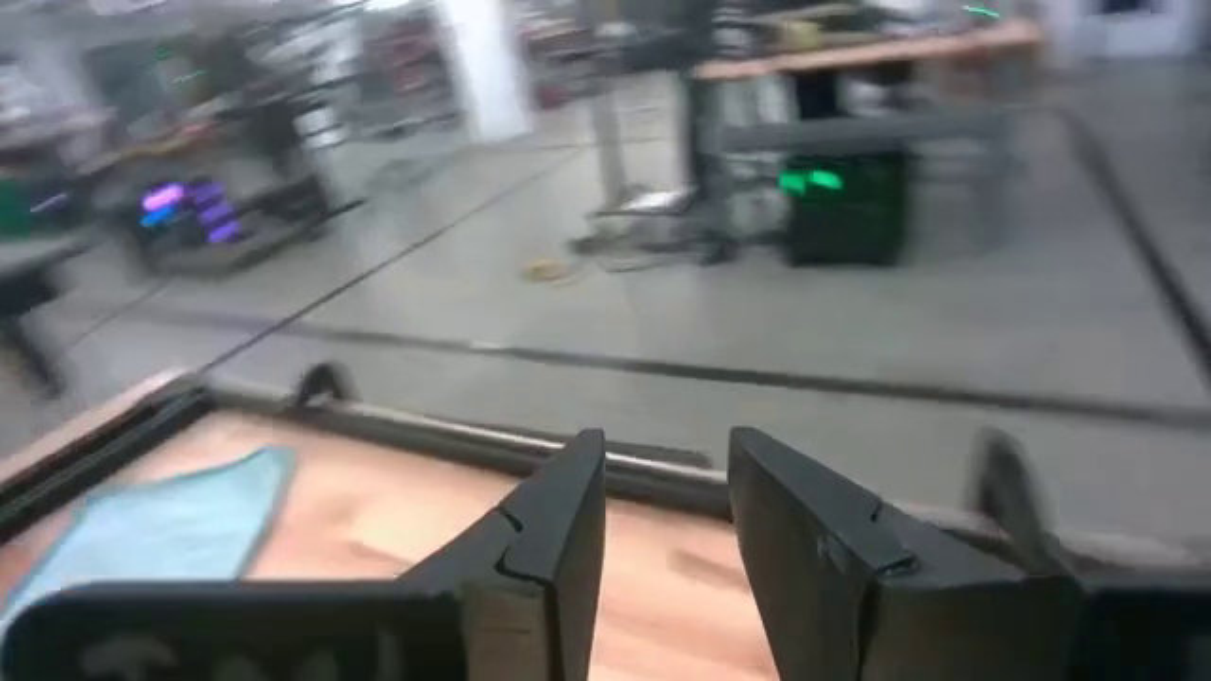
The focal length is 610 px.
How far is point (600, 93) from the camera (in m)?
3.487
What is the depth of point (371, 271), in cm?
352.7
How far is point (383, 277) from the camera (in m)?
3.438
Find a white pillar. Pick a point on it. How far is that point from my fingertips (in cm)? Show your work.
Where the fingertips would meet: at (666, 447), depth ≈ 10.9 cm
White pillar: at (481, 46), depth ≈ 526.7 cm
Ahead = object depth − fingertip depth = 526.7 − 10.9 = 515.8 cm
Right of the fingertips ≈ -109.6 cm
Down from the fingertips ≈ -258.5 cm
Distance = √(ahead² + right² + down²) = √(515.8² + (-109.6)² + (-258.5)²) = 587.3 cm
